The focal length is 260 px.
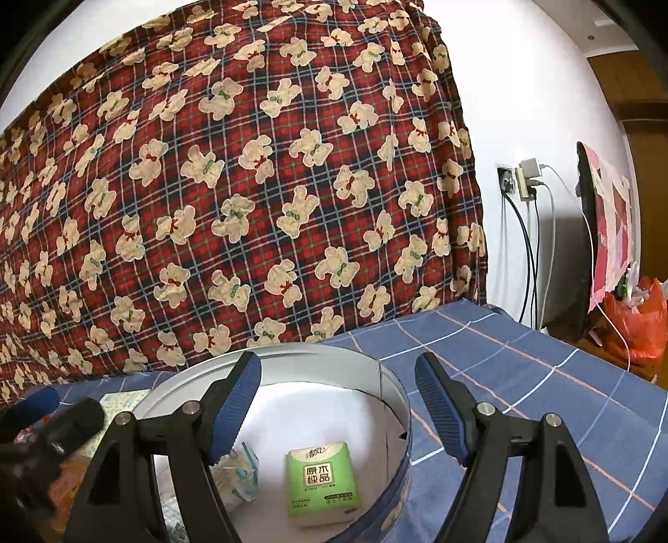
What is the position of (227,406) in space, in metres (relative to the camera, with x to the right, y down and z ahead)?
(-0.039, 0.042, 0.078)

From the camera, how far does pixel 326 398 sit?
0.283m

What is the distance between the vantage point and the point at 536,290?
22.31 inches

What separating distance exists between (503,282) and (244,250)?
0.613 meters

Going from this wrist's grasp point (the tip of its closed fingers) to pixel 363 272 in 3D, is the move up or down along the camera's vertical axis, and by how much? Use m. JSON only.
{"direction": "up", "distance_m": 0.063}

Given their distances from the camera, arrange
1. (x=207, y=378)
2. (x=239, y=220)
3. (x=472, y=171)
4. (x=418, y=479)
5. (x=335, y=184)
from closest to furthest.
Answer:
(x=418, y=479) < (x=207, y=378) < (x=239, y=220) < (x=335, y=184) < (x=472, y=171)

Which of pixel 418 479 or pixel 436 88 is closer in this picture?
pixel 418 479

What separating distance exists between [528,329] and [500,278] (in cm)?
27.4

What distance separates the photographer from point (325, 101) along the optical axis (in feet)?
1.212

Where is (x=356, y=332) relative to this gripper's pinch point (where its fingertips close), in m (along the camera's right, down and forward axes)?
(0.034, 0.045, 0.330)

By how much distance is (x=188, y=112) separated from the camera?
0.286 m

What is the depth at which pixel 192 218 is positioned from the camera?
34.4 centimetres

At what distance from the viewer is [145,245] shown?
32.3cm

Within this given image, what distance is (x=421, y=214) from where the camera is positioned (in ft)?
1.500

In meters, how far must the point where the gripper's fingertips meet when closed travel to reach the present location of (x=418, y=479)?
0.139

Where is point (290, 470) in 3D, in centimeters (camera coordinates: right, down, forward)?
(-3.6, 13.9, 15.7)

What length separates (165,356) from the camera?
380 millimetres

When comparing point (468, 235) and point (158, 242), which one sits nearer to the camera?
point (158, 242)

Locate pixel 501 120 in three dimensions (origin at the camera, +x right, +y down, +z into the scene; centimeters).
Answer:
(45.4, -46.3, 48.7)

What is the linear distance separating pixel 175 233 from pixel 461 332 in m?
0.488

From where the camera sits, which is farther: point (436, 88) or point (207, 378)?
point (436, 88)

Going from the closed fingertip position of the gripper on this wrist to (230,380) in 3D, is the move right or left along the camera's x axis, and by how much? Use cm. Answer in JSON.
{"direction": "left", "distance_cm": 4.3}

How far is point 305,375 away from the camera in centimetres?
31.4

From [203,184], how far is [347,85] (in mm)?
316

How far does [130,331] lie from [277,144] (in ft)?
1.345

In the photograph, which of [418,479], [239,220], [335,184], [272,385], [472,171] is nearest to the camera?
[418,479]

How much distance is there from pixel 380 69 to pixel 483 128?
313mm
